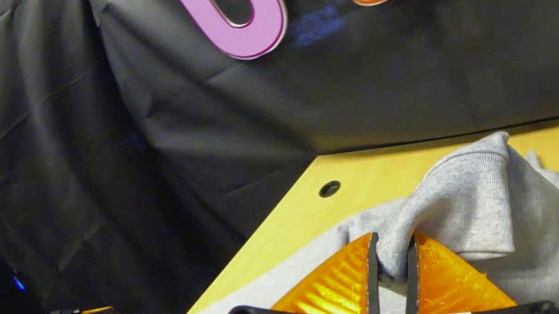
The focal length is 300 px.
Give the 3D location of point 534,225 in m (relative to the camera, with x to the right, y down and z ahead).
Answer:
(0.145, 0.057, 0.125)

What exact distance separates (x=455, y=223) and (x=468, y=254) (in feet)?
0.06

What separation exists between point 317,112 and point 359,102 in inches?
3.90

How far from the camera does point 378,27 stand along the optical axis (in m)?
0.39

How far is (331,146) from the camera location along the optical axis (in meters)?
0.65

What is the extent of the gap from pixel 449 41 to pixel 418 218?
1.203 feet

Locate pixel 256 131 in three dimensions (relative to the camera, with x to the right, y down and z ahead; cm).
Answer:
(-5.8, -6.8, 72.0)

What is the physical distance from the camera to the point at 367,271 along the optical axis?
0.10m

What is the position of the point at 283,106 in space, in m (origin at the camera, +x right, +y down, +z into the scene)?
(0.007, -0.119, 0.620)

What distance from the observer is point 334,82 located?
514mm

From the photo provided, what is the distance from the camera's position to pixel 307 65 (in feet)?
1.68

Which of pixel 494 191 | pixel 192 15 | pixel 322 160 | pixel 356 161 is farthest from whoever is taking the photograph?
pixel 322 160

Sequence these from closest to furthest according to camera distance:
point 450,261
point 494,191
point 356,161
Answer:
point 450,261 < point 494,191 < point 356,161

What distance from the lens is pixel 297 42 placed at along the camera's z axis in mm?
485

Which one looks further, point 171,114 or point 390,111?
point 171,114

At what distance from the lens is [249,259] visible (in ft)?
1.92

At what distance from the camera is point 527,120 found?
0.35m

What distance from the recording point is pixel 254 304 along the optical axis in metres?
0.45

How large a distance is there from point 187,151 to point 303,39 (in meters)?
0.52

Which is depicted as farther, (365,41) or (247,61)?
(247,61)

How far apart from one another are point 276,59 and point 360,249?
48.8cm

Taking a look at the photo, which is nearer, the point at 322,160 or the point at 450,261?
the point at 450,261

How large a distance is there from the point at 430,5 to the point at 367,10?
0.10 metres
